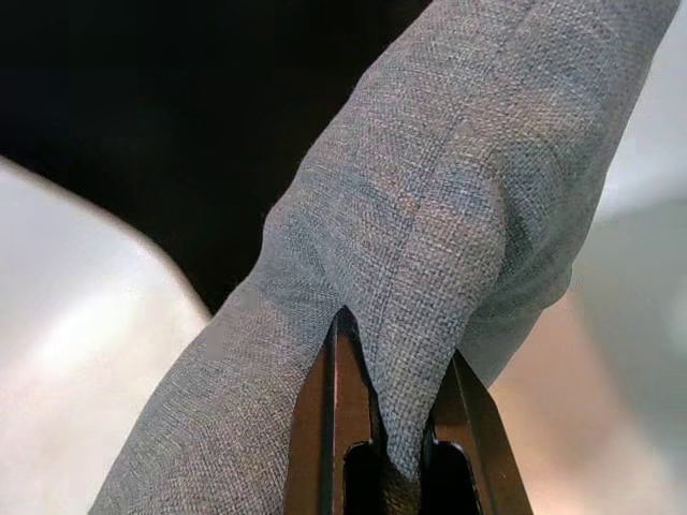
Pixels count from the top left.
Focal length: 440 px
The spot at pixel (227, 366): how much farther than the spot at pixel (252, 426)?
0.022 meters

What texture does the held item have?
It has a coarse, woven texture.

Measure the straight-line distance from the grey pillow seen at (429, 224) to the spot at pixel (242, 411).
0.063 meters

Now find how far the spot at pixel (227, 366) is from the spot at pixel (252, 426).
0.026 meters

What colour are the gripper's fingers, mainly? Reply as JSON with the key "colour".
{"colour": "brown"}

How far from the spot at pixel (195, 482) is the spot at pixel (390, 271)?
0.061 meters

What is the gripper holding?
The gripper is pinching a piece of grey fabric.

